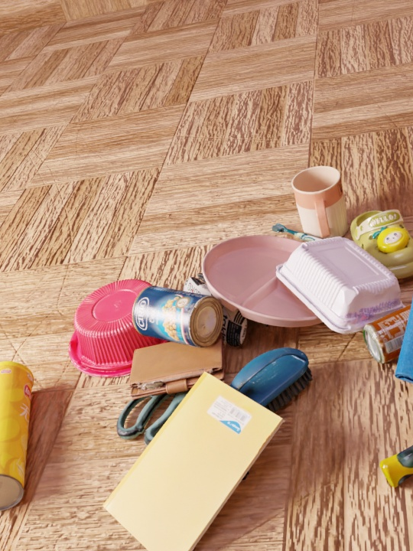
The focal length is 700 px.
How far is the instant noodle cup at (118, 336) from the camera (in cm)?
109.4
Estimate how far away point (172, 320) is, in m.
0.960
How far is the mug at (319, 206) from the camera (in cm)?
117.7
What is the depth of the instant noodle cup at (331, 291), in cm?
101.4
